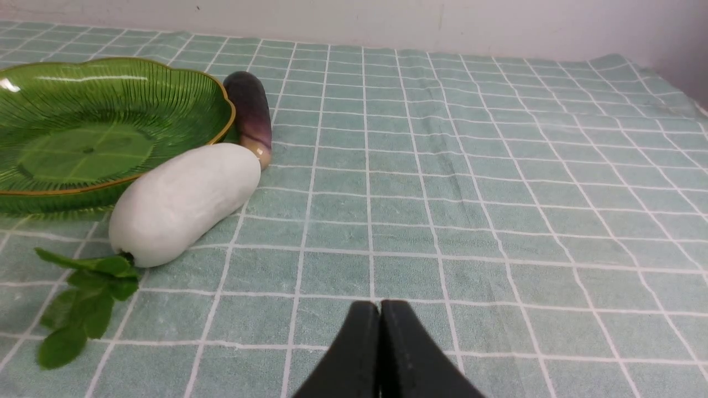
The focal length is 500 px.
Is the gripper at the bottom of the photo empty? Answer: Yes, the gripper is not holding anything.
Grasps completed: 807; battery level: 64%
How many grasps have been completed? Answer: 807 grasps have been completed.
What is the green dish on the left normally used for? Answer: It is normally used for holding or serving food.
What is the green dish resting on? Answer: A cloth with pale grid lines
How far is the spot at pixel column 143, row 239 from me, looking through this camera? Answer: 11.6 inches
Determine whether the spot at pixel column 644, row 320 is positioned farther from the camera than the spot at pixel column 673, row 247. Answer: No
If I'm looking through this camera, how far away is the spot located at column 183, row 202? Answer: 12.3 inches
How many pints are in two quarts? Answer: Four pints
